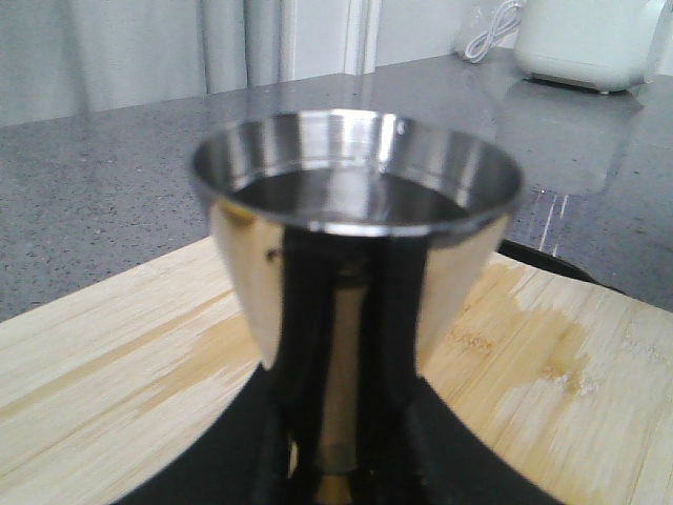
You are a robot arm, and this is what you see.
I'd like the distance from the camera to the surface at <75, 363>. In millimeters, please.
199 millimeters
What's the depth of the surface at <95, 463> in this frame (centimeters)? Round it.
16 centimeters
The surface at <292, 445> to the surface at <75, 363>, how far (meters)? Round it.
0.16 meters
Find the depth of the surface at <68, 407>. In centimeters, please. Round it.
18 centimeters
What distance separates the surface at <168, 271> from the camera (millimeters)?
258 millimeters
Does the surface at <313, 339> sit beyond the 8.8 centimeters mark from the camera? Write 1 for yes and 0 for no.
0
